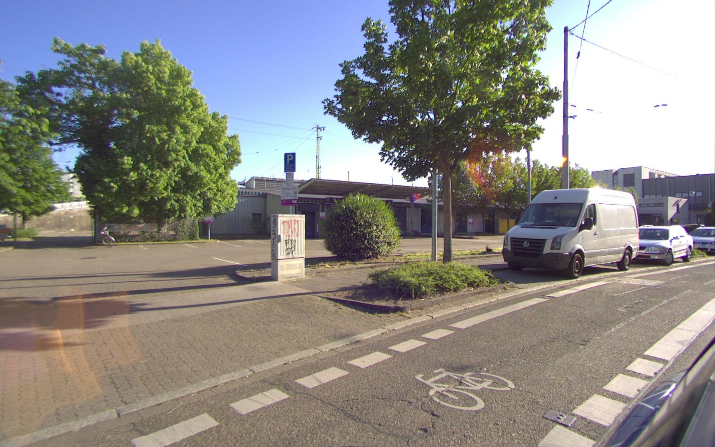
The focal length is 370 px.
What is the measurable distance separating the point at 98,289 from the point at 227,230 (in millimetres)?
30636

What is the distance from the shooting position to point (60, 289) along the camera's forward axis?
7431 millimetres

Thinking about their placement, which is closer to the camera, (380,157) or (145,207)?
(380,157)

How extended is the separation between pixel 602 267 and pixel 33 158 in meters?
49.9

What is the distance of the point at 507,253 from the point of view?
1113cm

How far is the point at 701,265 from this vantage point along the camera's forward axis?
13.5 meters

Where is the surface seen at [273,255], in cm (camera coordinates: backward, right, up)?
(-855, -184, -81)

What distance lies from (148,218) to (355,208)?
1919cm

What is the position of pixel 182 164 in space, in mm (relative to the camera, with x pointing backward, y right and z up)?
(-25587, -11764, 3629)

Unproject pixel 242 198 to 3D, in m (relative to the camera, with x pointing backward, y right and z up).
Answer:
(-38.11, -11.40, 2.02)

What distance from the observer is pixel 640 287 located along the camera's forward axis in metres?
8.53

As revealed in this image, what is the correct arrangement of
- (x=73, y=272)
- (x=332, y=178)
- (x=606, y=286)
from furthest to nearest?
(x=332, y=178) > (x=73, y=272) > (x=606, y=286)

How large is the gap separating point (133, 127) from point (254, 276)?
22423mm

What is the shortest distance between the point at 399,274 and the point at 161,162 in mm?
25270

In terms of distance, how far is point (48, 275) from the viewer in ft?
30.7

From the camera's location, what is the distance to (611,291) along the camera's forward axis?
7.96m

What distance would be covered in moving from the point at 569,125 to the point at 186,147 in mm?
23207

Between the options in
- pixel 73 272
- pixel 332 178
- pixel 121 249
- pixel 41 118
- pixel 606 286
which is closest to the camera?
pixel 606 286

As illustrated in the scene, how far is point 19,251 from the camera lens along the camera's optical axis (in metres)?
18.3

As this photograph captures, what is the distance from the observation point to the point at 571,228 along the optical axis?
10.1 m

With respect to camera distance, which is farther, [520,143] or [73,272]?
[73,272]

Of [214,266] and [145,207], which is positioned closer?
[214,266]

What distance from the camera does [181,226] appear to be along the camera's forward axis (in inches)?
1039
